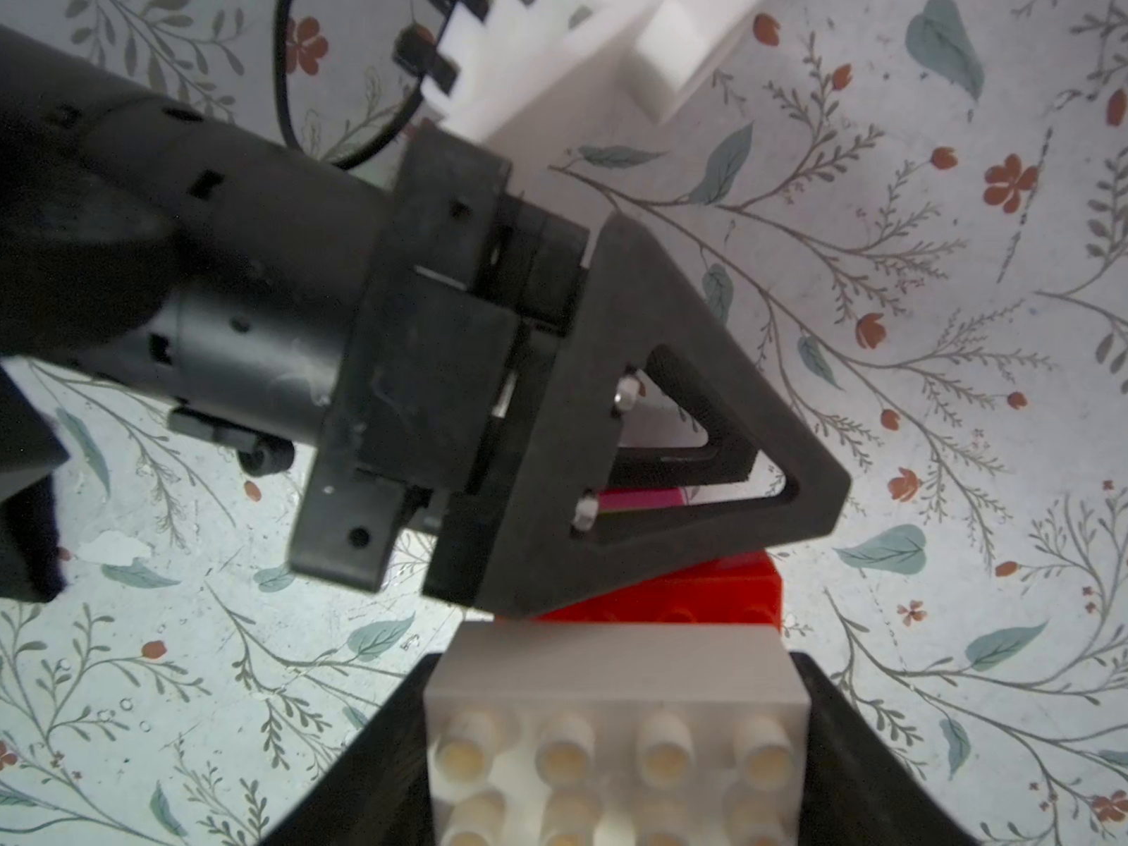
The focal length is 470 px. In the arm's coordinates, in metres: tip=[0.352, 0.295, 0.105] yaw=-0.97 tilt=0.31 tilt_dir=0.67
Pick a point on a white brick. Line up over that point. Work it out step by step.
White brick: pixel (614, 710)
Going straight down, the gripper lands at: (617, 683)
Error right in the picture ≈ 0.000 m
Error up in the picture ≈ 0.012 m, ignoring height (the point only appears below the landing spot because of the viewpoint)
Picture right, in the arm's axes = (cos(yaw), sin(yaw)) = (cos(-0.97), sin(-0.97)) = (0.565, -0.825)
Picture up, in the arm's axes = (-sin(yaw), cos(yaw)) = (0.825, 0.565)
Move = error right × picture right + error up × picture up = 0.000 × (0.565, -0.825) + 0.012 × (0.825, 0.565) = (0.010, 0.007) m
Target = tip + move = (0.352, 0.295) + (0.010, 0.007) = (0.362, 0.302) m
Distance to move = √(0.010² + 0.007²) = 0.012 m
Lined up before the move (within 0.02 m)? 0.012 < 0.02, so yes
